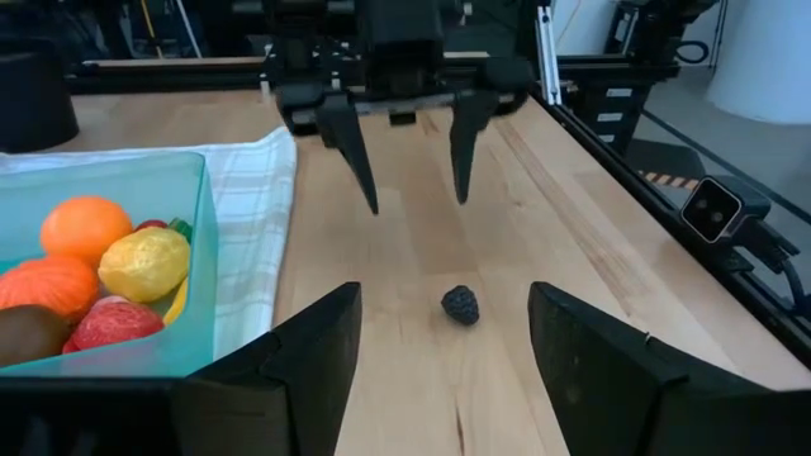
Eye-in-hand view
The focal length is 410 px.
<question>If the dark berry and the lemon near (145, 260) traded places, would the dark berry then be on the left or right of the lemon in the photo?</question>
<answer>Left.</answer>
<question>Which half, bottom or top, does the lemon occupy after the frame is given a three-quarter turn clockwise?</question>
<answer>Bottom.</answer>
